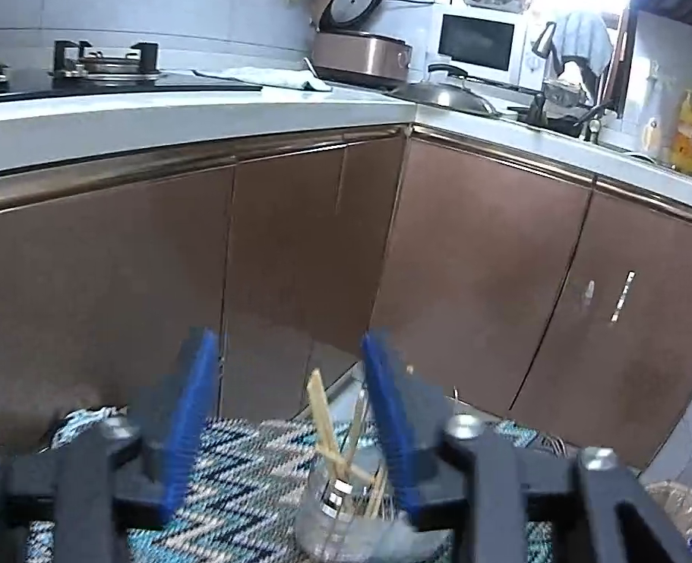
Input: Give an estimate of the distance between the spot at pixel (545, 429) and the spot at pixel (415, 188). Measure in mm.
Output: 733 millimeters
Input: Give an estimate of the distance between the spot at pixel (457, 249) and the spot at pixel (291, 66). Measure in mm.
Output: 871 millimeters
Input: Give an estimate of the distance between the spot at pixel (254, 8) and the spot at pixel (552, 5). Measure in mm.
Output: 1022 millimeters
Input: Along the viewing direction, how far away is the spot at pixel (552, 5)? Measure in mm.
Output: 1296 millimeters
